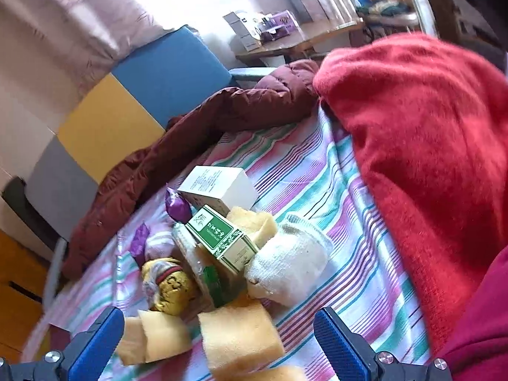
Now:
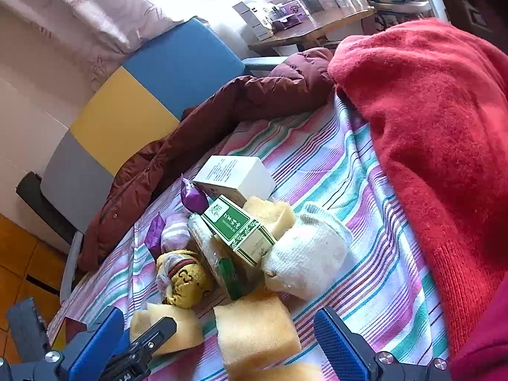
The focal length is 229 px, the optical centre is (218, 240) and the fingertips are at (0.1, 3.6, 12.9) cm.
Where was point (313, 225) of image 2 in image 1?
[294, 234]
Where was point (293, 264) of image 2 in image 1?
[274, 272]
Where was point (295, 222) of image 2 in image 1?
[277, 231]
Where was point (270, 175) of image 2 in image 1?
[253, 186]
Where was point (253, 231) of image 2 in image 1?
[236, 240]
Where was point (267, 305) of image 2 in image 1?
[251, 312]
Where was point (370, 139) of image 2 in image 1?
[352, 151]
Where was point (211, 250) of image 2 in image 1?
[195, 258]
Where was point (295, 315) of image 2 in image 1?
[278, 320]
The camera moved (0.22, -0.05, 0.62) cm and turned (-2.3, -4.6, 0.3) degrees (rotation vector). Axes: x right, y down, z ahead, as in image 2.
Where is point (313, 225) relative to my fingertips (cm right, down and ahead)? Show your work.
In image 1: (294, 234)
Lens distortion: small
With the camera's turn undone = (294, 234) rotated by (2.3, 4.6, -0.3) degrees = (315, 224)
Parallax in x = 315 - 313 = 2 px, too small to triangulate
Estimated depth ~ 16.8 cm
Right of the camera ~ 7.5 cm
Down from the camera ~ -1.1 cm
Offset = (right, down, depth) - fingertips = (7.5, -1.1, 16.8) - (0.1, 3.6, 12.9) = (7.4, -4.7, 3.9) cm
Would closing now pinch that exact spot? no
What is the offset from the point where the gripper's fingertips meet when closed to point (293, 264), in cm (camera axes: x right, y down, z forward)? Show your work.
In image 1: (274, 272)
Lens distortion: small
With the camera's turn undone = (274, 272) rotated by (2.3, 4.6, -0.3) degrees = (294, 263)
Parallax in x = 294 - 293 = 1 px, too small to triangulate
Estimated depth ~ 16.1 cm
Right of the camera ~ 5.5 cm
Down from the camera ~ 1.8 cm
Offset = (right, down, depth) - fingertips = (5.5, 1.8, 16.1) - (0.1, 3.6, 12.9) = (5.4, -1.8, 3.2) cm
Would closing now pinch that exact spot? no
